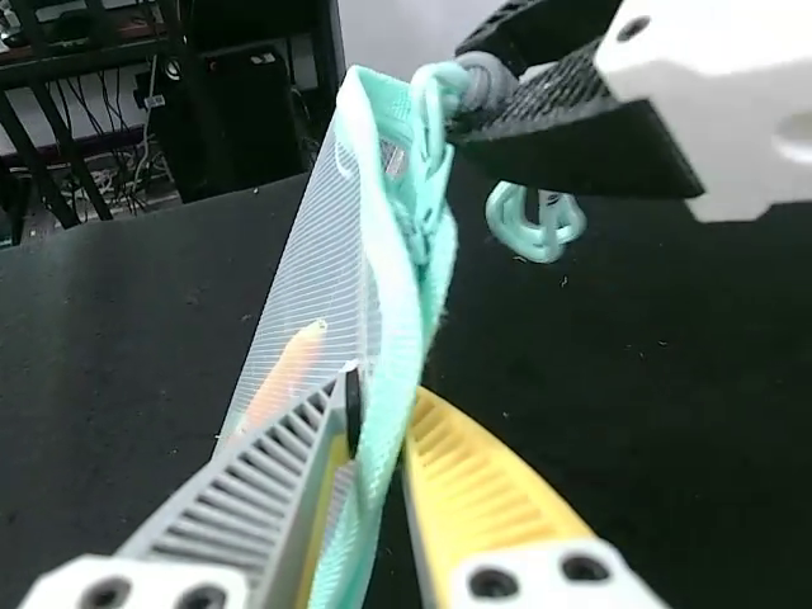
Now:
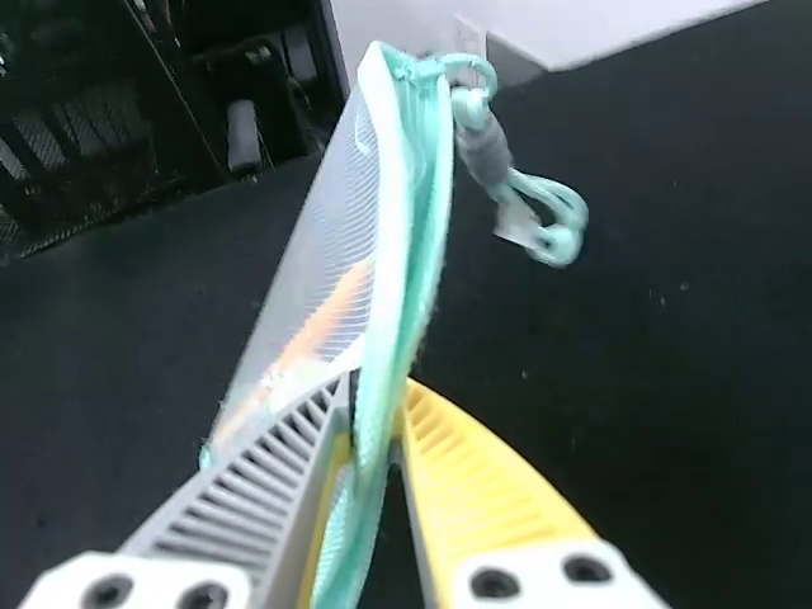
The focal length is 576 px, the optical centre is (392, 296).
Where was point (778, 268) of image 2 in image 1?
[736, 349]
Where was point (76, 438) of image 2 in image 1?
[52, 443]
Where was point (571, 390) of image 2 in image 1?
[538, 444]
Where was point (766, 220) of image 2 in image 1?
[730, 303]
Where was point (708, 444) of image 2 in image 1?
[660, 509]
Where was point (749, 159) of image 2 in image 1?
[718, 244]
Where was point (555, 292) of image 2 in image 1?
[530, 349]
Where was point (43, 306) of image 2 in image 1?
[32, 308]
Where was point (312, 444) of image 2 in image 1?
on the gripper
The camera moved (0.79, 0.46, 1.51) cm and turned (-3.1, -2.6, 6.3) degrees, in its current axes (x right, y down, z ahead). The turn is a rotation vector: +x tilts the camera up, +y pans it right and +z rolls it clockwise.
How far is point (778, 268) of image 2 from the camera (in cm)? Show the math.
Same point in image 1: (736, 349)
Lens distortion: small
Without the rotation = (736, 349) rotated by (3.1, 2.6, -6.3) degrees = (774, 278)
Parallax in y = 278 - 268 = 10 px
Pixels from centre = 278 - 296 = -18 px
Depth = (focal length · move down - pixels from centre · move ahead) / parallax = (576 · 0.46 - (-18) · 1.51) / 10 = (264.96 - (-27.18)) / 10 = 292.14 / 10 = 29.2 cm
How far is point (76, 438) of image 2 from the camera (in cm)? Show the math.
Same point in image 1: (52, 443)
Lens distortion: small
Without the rotation = (52, 443) rotated by (3.1, 2.6, -6.3) degrees = (106, 441)
Parallax in x = 106 - 76 = 30 px
Pixels from centre = 106 - 392 = -286 px
Depth = (focal length · move right - pixels from centre · move ahead) / parallax = (576 · 0.79 - (-286) · 1.51) / 30 = (455.04 - (-431.86)) / 30 = 886.9 / 30 = 29.6 cm
